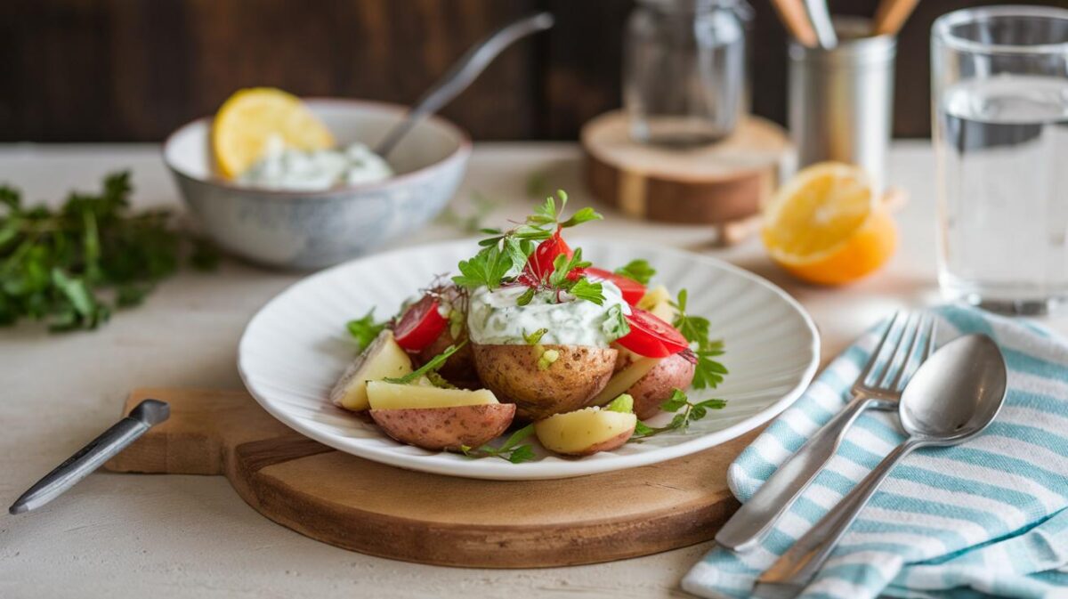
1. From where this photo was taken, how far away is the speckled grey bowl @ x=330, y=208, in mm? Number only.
928
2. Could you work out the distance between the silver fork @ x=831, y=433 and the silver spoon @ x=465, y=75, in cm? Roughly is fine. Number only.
36
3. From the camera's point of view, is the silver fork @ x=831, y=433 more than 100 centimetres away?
No
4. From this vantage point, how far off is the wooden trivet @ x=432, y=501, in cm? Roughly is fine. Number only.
73
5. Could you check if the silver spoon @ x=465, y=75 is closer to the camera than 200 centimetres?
Yes
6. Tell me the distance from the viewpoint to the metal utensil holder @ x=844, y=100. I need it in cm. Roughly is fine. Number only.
101
